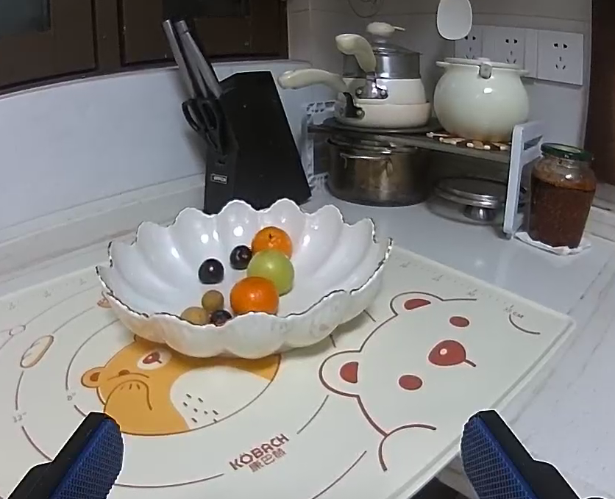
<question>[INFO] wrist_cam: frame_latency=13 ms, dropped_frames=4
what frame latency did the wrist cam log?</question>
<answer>The logged frame latency is 13 ms.</answer>
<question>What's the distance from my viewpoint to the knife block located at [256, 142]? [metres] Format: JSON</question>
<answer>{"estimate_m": 0.683}</answer>
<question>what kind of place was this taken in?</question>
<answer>It's a kitchen counter with cookware at the back.</answer>
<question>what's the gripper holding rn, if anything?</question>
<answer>nothing, jaws are empty</answer>
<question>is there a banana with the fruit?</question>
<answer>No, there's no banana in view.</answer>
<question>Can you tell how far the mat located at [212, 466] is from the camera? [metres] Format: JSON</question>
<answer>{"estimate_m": 0.271}</answer>
